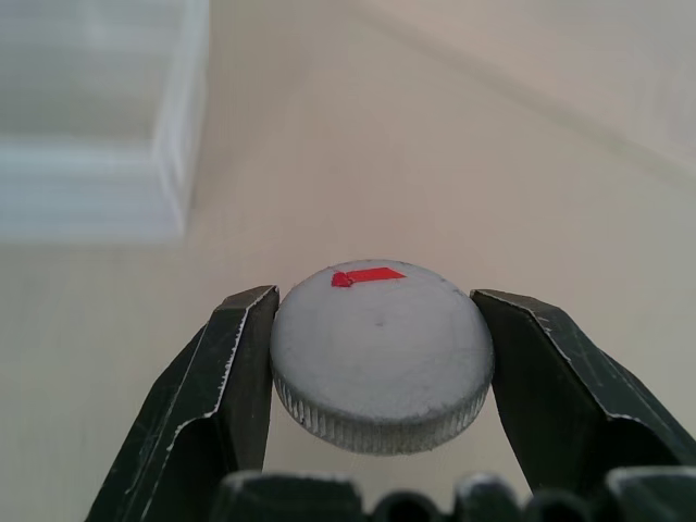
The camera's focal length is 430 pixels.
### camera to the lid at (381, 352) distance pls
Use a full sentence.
The distance between the camera and the lid at (381, 352) comes out to 0.080 m.

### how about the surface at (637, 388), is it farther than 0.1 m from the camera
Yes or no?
no

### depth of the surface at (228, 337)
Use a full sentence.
In this image, the depth of the surface at (228, 337) is roughly 0.069 m.

